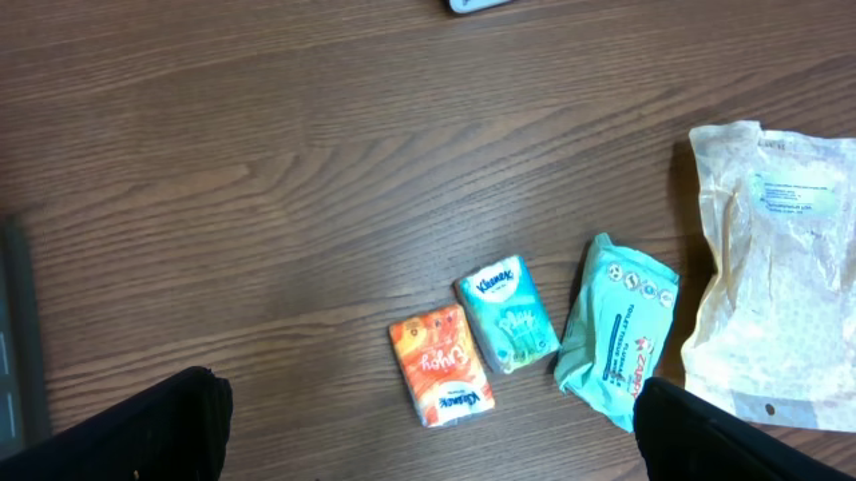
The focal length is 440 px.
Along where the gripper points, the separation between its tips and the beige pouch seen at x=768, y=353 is 17.6 cm.
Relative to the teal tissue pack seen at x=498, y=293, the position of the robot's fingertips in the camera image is lower.
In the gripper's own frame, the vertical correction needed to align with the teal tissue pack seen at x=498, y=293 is 9.3 cm down.
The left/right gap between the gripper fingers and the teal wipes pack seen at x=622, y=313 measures 14.0 cm to the right.
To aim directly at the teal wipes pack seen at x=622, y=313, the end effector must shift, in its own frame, down.
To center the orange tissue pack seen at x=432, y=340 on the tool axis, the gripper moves 0.2 cm to the right and 11.6 cm down.
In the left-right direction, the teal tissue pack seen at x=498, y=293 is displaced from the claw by 4.7 cm to the right.
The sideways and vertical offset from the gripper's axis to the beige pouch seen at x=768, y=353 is 24.7 cm to the right and 13.9 cm down.
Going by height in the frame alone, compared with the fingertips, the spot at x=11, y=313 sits higher.
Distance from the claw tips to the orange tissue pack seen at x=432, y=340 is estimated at 20.0 cm.
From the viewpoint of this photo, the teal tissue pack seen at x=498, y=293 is 30.3 cm away.
